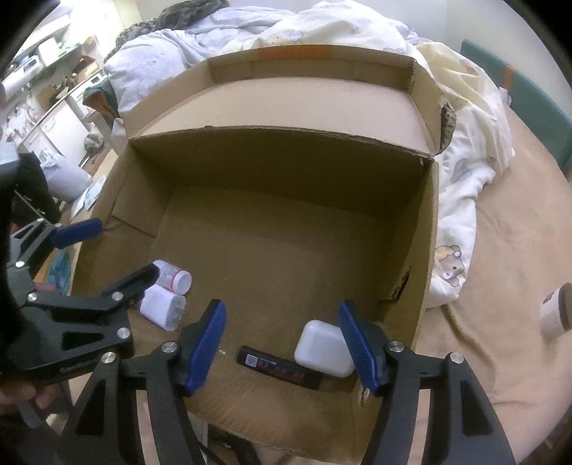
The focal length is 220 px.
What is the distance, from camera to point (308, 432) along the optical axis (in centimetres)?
10.1

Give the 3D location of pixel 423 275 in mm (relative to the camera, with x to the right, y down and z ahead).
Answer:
(69, 14, 94)

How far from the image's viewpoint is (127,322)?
0.306 ft

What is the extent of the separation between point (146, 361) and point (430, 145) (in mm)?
184

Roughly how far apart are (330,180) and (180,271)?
0.170m

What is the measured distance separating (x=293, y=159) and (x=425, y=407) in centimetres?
25.4

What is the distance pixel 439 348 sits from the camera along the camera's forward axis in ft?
0.535

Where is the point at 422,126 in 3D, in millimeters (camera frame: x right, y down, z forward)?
(101, -89, 120)

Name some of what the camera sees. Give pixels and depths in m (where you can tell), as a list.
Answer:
- white earbud case (324, 349): 0.165 m
- white charger plug (163, 308): 0.197 m
- brown lid (567, 306)
- open cardboard box (286, 150): 0.143 m
- red label (171, 276): 0.205 m

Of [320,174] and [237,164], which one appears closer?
[320,174]

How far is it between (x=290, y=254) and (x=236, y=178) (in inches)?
3.69

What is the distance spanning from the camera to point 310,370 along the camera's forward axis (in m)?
0.171

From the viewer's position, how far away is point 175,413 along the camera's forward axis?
0.139 feet

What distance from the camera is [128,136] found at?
0.575ft

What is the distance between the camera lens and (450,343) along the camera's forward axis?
162mm

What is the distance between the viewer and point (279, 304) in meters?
0.200

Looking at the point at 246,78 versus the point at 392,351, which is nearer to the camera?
the point at 392,351

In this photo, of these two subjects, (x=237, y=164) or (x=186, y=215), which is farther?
(x=186, y=215)
